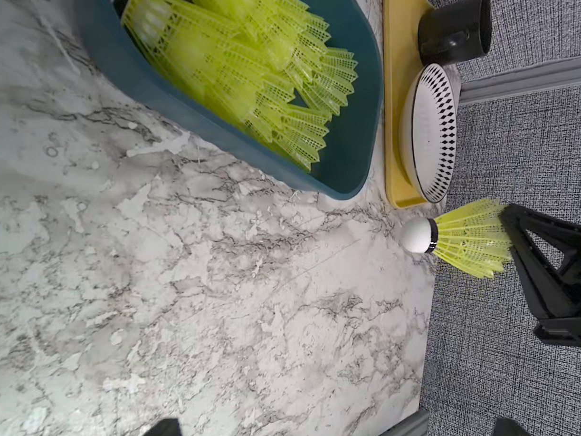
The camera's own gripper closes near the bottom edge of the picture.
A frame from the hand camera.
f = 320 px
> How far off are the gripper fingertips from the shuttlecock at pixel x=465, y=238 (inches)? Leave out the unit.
8
